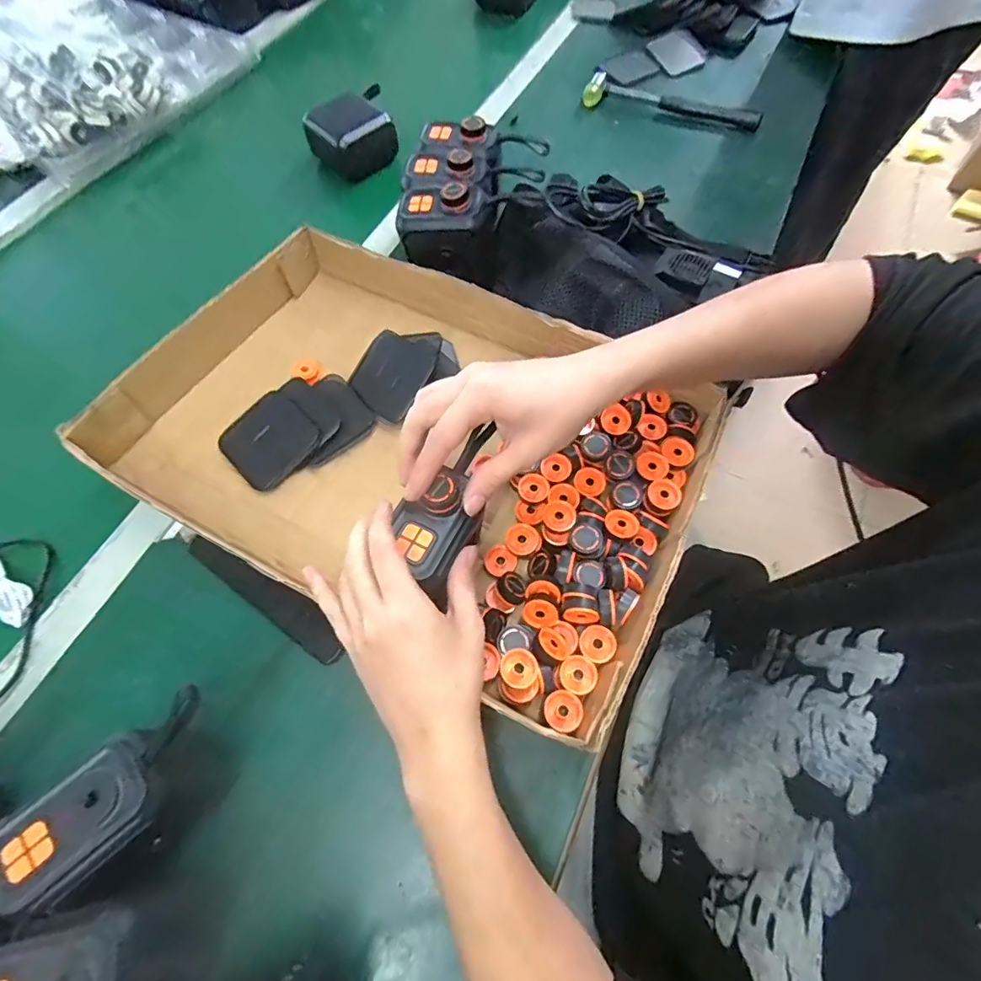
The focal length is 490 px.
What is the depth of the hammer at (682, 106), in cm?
66.7
